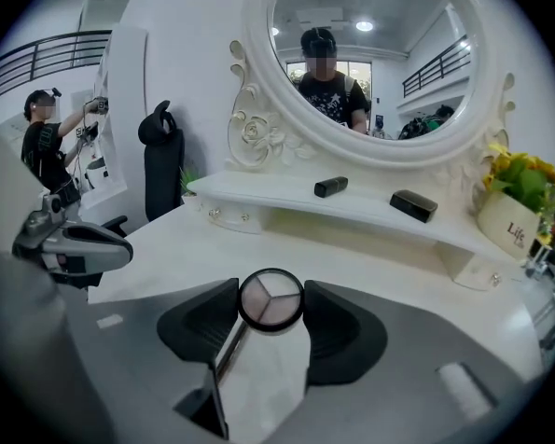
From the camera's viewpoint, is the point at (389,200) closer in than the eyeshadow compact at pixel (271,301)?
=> no
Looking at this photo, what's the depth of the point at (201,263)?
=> 21.0 cm
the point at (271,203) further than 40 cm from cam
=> no
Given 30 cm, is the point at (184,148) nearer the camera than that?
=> no
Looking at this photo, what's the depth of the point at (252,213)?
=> 24.8 cm
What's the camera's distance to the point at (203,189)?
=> 24.3 cm
